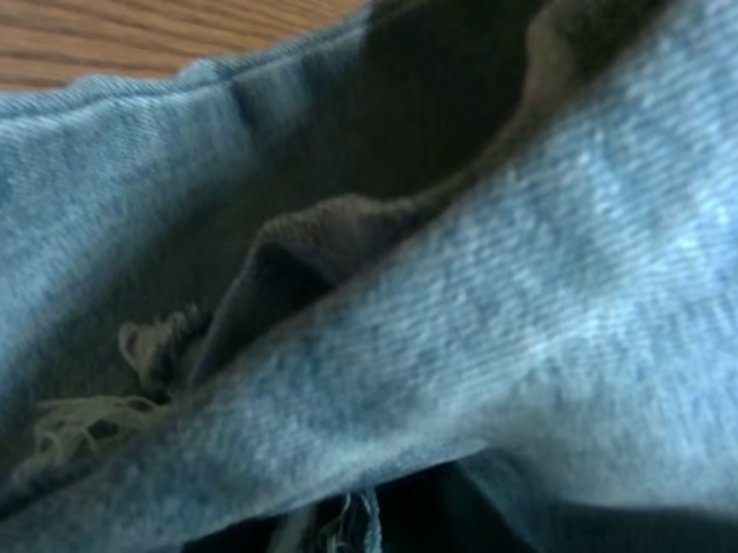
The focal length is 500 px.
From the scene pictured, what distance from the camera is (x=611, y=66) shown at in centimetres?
5.4

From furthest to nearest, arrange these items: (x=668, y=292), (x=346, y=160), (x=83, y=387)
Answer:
(x=346, y=160) → (x=83, y=387) → (x=668, y=292)

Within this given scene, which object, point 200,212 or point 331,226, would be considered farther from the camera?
point 200,212

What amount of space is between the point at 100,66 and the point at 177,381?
2.63 inches

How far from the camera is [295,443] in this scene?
0.061 metres

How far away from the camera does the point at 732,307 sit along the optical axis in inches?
2.53

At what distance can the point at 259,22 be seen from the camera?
153mm

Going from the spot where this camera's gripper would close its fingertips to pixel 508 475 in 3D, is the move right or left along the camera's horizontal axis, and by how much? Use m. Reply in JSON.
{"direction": "right", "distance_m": 0.023}

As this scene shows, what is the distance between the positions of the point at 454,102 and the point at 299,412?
0.107 meters

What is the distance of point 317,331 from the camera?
0.198ft

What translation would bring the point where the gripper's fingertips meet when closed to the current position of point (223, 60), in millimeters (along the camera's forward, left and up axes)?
(24, 34, 85)

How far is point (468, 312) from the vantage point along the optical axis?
58mm

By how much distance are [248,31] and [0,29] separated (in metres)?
0.073

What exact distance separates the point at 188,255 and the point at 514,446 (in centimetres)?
7.0

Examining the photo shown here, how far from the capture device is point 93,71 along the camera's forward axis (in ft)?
0.328

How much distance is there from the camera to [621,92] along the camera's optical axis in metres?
0.053

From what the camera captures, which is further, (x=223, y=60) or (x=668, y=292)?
(x=223, y=60)

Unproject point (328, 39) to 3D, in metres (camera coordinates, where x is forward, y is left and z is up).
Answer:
(0.136, 0.011, 0.065)

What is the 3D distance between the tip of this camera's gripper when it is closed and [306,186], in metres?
0.066

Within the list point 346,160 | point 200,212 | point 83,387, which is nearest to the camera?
point 83,387

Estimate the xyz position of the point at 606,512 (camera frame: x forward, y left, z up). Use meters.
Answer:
(0.082, -0.039, -0.039)

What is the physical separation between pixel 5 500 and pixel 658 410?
0.300ft

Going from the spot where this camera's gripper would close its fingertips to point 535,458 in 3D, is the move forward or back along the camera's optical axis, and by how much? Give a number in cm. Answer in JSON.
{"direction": "back", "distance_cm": 2.1}

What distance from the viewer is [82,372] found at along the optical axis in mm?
82

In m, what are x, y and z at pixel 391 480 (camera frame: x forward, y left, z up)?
(0.070, -0.003, -0.029)
